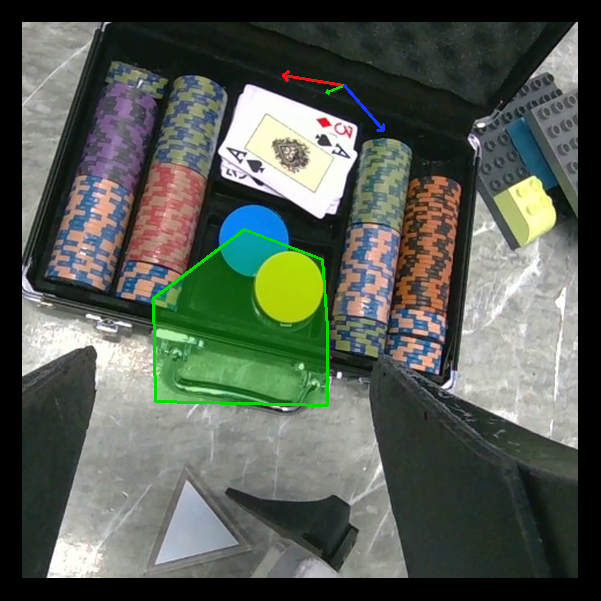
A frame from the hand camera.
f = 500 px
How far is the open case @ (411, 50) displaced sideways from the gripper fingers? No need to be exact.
right 5 inches

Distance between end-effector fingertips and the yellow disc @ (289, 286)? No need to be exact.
8 inches

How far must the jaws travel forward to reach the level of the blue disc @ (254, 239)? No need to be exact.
7 inches

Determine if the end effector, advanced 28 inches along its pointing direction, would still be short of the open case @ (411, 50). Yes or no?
no

